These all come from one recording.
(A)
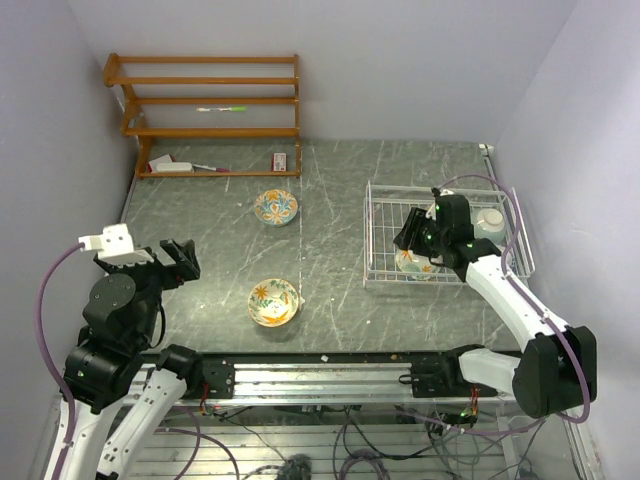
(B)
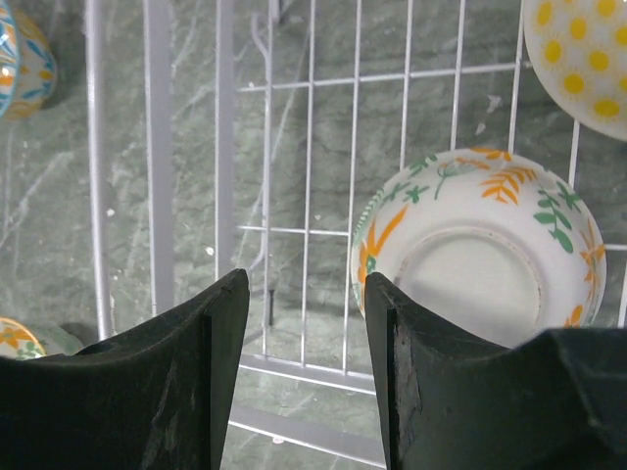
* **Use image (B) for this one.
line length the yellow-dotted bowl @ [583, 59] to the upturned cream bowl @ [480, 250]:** 8.7 cm
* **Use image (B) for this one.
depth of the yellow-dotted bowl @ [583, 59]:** 15.1 cm
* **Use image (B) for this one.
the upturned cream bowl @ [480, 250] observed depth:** 14.7 cm
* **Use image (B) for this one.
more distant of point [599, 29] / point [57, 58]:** point [57, 58]
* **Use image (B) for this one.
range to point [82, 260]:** 36.6 cm
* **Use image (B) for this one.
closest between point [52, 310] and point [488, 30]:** point [488, 30]
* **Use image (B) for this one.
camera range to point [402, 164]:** 24.7 cm
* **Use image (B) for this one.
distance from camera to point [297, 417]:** 29.7 cm
